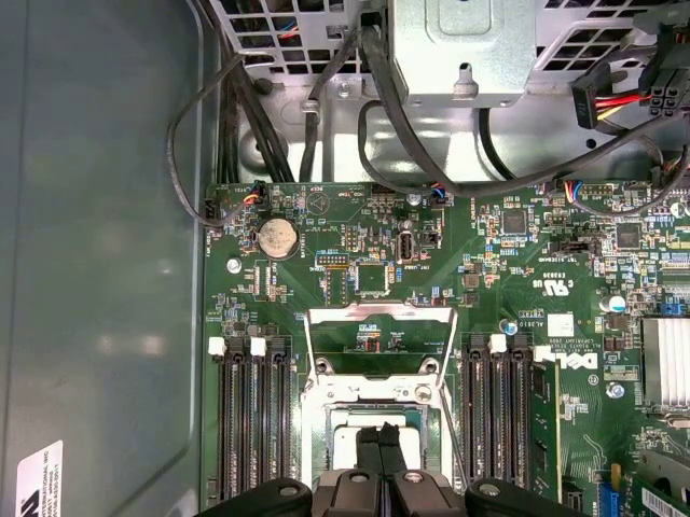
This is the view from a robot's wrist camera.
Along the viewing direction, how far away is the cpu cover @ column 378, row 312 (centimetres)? around 22.0 cm
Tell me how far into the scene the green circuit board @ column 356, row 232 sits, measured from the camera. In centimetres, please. around 22.4 cm
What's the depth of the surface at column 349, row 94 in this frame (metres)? around 0.241 m
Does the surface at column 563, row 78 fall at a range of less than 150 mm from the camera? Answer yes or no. no
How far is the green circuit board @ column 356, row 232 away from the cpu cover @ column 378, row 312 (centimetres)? around 4.3 cm
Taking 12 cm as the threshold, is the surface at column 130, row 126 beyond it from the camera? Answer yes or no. yes
